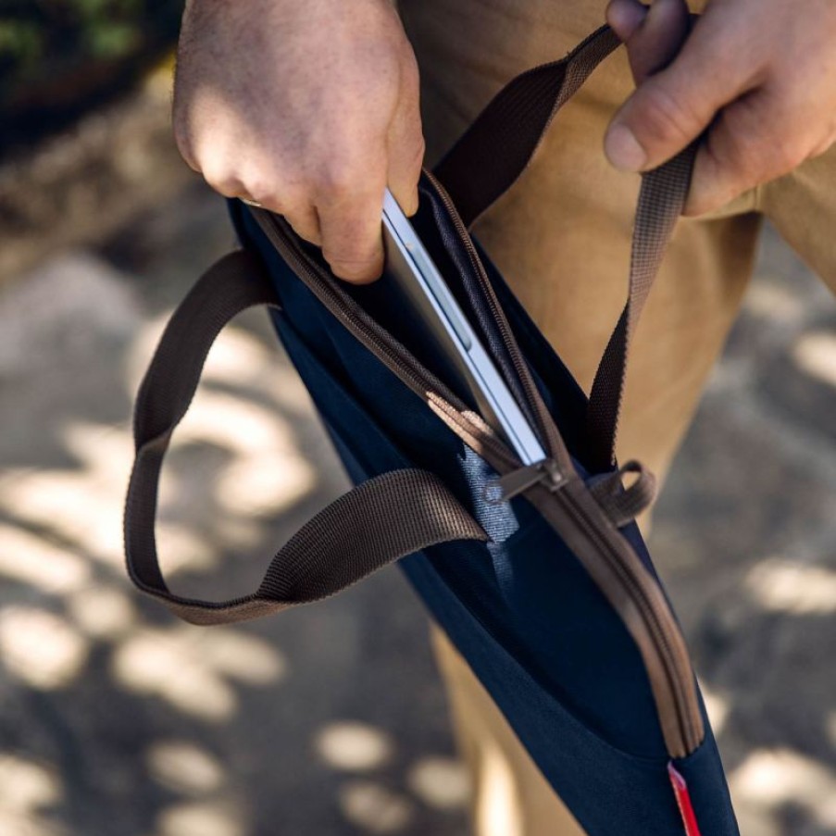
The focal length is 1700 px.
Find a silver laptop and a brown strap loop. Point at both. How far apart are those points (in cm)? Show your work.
Silver laptop: at (452, 331), depth ≈ 68.7 cm
Brown strap loop: at (512, 155), depth ≈ 76.4 cm
Offset across the image ≈ 8.8 cm
Depth offset = 76.4 - 68.7 = 7.7 cm
Straight-line distance = √(offset across the image² + depth offset²) = √(8.8² + 7.7²) = 11.7 cm
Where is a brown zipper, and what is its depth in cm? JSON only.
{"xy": [616, 556], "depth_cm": 65.3}
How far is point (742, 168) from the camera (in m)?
0.689
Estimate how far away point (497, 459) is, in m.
0.683
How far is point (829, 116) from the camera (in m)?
0.674
